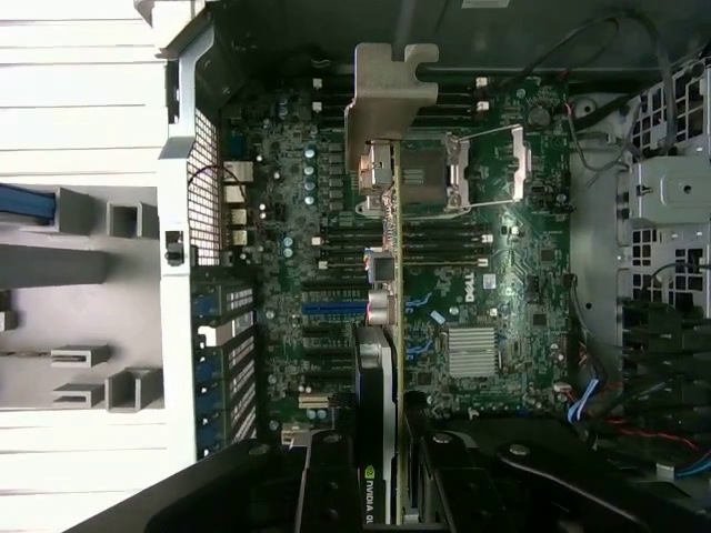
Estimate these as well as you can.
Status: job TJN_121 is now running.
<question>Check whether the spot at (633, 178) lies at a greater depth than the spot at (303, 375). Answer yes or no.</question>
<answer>no</answer>
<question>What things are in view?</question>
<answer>A gripper, a graphics card, a green motherboard, memory slots, a heatsink, cables and a computer case are in view.</answer>
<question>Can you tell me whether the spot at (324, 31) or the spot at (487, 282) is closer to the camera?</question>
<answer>the spot at (324, 31)</answer>
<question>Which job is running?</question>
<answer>The running job is TJN_121.</answer>
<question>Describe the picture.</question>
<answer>A black gripper holds an NVIDIA graphics card edge-on above a green Dell motherboard inside an open computer case.</answer>
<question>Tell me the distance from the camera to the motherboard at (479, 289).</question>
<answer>395 millimetres</answer>
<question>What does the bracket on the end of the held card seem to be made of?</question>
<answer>It seems to be made of metal.</answer>
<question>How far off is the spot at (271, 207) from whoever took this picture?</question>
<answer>388 millimetres</answer>
